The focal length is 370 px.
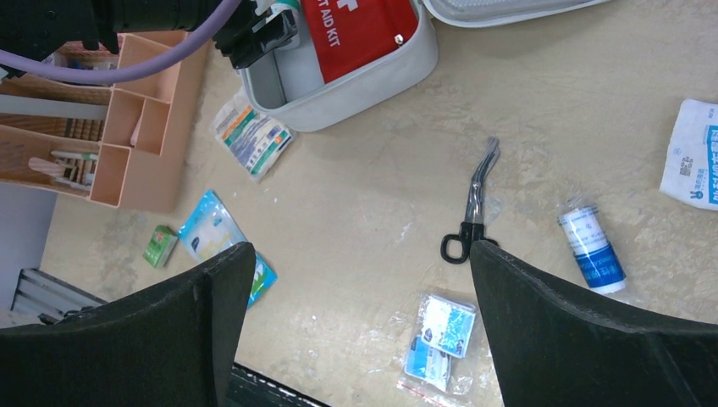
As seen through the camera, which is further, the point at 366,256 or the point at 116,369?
the point at 366,256

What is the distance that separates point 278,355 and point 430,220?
0.269 meters

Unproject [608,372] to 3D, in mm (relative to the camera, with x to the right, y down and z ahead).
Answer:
(44, 29, 65)

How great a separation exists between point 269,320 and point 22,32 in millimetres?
382

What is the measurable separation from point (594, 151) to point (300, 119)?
32.6 centimetres

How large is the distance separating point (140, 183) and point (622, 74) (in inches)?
23.94

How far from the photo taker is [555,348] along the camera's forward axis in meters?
0.084

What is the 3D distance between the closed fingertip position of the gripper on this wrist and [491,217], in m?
0.292

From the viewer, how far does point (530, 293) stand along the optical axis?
9.6 centimetres

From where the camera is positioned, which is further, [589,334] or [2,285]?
[2,285]

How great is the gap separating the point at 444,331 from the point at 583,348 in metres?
0.337

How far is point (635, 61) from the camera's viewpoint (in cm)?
37.0

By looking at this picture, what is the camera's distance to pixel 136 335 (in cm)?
7.3

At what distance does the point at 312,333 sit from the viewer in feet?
1.542

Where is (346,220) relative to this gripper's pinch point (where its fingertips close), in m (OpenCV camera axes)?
(-0.023, -0.002, 0.318)

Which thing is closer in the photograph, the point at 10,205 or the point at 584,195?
the point at 584,195

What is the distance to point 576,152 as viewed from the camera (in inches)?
15.03

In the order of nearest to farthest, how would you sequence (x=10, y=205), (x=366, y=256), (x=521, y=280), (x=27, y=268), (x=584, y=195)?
(x=521, y=280) < (x=584, y=195) < (x=366, y=256) < (x=10, y=205) < (x=27, y=268)

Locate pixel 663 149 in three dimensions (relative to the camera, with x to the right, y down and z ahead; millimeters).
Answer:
(290, -58, 354)

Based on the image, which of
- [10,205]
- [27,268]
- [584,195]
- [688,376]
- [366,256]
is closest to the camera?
[688,376]

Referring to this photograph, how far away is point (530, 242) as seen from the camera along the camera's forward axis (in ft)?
1.277

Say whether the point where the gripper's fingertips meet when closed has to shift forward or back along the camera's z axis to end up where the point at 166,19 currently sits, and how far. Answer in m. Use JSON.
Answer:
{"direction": "forward", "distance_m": 0.140}

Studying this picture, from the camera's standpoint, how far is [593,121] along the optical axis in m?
0.379

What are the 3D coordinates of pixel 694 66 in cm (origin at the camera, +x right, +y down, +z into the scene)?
(31.8, -13.8, 35.2)

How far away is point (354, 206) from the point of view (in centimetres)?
46.6

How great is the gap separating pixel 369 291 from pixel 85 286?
20.75 inches

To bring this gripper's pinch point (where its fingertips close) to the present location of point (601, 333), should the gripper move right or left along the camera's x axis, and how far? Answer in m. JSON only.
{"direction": "right", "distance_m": 0.045}
